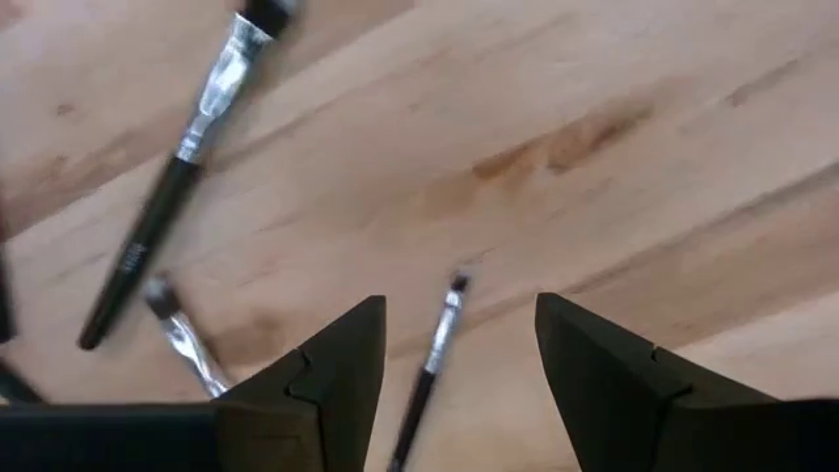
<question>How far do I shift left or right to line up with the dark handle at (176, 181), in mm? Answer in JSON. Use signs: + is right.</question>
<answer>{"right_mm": -85}</answer>
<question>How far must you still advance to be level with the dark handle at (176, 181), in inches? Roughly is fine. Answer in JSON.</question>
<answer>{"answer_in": 1}</answer>
